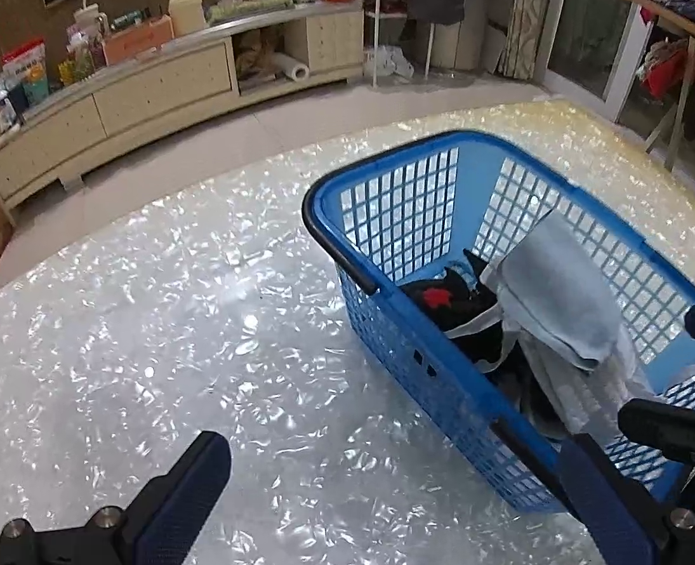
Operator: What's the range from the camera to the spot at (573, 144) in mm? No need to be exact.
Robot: Roughly 552 millimetres.
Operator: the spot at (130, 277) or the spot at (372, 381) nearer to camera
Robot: The spot at (372, 381).
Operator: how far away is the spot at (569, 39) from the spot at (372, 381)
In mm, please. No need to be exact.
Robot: Roughly 2413 millimetres.
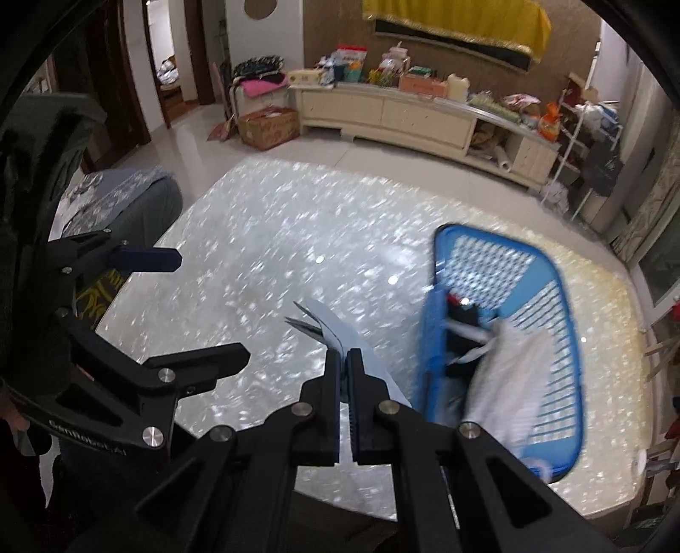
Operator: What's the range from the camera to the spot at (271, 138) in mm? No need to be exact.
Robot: Roughly 1448 millimetres.
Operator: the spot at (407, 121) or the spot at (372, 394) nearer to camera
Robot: The spot at (372, 394).
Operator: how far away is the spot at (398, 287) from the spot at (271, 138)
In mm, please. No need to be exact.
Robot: Roughly 1548 millimetres.
